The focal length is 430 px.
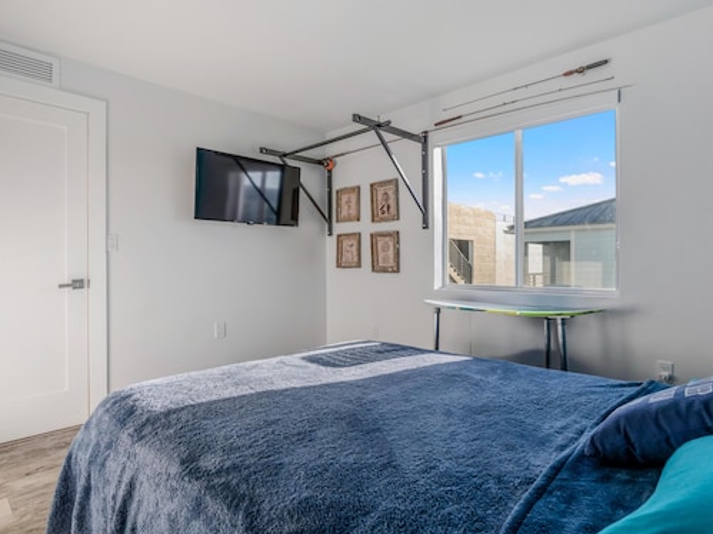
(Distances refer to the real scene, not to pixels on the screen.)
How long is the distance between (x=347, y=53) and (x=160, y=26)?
109cm

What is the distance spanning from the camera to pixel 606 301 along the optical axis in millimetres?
2559

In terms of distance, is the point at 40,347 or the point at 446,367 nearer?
the point at 446,367

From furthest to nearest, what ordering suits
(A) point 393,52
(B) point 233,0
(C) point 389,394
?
(A) point 393,52
(B) point 233,0
(C) point 389,394

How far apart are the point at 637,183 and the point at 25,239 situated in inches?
146

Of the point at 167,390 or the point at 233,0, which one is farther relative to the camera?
the point at 233,0

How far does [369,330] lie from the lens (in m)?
3.87

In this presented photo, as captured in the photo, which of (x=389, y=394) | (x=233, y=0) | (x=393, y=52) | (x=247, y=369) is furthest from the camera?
(x=393, y=52)

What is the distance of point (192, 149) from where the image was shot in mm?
3384

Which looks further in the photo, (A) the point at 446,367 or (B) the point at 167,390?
(A) the point at 446,367

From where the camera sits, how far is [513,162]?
10.1ft

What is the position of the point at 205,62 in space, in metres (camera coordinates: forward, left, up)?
(2.82, 1.01, 1.37)

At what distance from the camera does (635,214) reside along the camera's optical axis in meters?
2.46

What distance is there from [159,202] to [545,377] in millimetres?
2859

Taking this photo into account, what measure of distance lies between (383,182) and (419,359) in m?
2.08

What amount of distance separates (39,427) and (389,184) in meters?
3.01

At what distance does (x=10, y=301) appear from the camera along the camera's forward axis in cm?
263

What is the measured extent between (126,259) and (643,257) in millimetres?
3352

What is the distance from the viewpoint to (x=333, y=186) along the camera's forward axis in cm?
424

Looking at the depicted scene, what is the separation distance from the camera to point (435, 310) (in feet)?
10.7

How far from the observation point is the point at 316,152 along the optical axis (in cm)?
430

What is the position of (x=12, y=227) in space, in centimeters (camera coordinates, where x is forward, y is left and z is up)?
(262, 209, 24)

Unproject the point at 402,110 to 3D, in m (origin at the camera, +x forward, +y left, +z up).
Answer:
(3.64, -0.40, 1.35)
